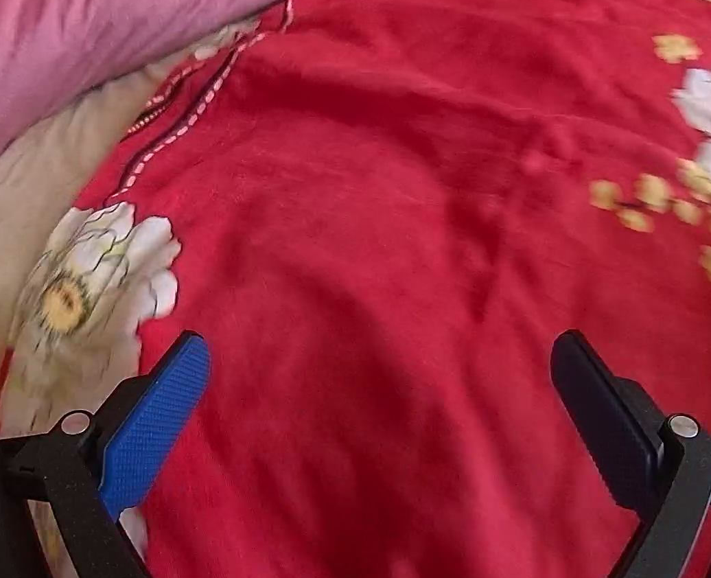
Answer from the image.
Quick one: depth of the surface at <410, 498>, in cm? Roughly is fine. Digits only. -> 13
between the surface at <484, 171> and the surface at <458, 303> which is further from camera -> surface at <484, 171>
Point to the red floral blanket, then give the depth in cm. -> <413, 195>, 19 cm
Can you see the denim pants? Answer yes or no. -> no
